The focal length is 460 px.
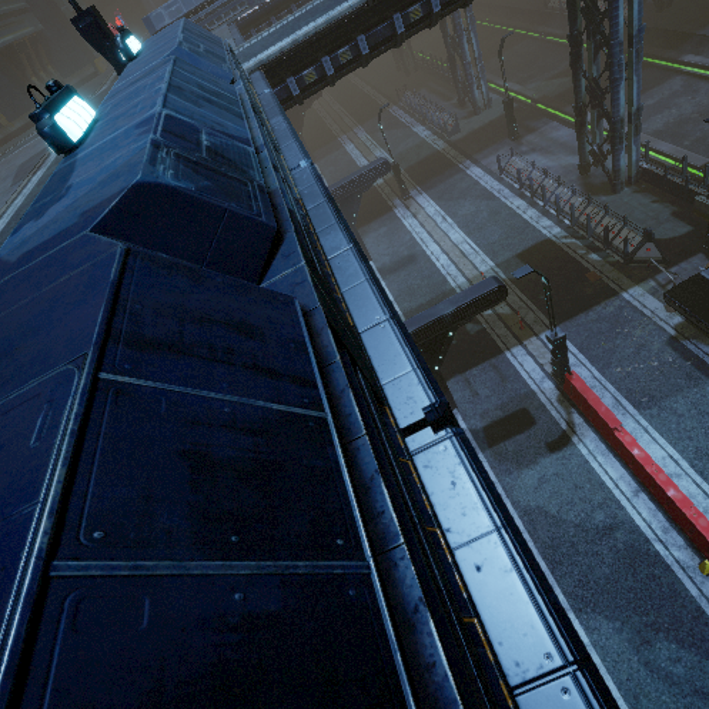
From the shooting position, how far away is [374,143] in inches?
1466

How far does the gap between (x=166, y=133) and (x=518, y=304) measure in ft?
60.1

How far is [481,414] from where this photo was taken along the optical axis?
56.2 feet

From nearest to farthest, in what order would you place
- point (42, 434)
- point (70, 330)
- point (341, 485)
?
point (42, 434) < point (341, 485) < point (70, 330)

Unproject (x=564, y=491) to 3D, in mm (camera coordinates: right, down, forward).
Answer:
(6570, 4289, 14178)

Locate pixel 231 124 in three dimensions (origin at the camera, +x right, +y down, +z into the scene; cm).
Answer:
(-135, -253, 508)

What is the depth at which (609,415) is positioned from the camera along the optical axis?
46.4 feet

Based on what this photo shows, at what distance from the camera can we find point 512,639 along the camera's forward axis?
2.37m

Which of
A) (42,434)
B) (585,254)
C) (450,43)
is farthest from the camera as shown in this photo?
(450,43)

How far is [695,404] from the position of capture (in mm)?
14228

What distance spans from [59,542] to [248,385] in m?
0.87

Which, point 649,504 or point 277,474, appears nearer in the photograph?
point 277,474

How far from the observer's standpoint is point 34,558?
1034 mm

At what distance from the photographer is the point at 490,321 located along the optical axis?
19921 millimetres

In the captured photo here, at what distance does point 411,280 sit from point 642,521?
1504 centimetres

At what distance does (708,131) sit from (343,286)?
2821cm

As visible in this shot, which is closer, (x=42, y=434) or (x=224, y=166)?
(x=42, y=434)

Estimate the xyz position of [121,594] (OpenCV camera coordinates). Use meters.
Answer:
(-0.54, 0.56, 1.06)

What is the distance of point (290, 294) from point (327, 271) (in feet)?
6.66

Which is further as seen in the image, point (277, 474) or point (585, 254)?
point (585, 254)

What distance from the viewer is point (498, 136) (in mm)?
29833

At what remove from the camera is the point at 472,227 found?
2473 cm

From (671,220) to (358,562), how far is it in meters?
23.3
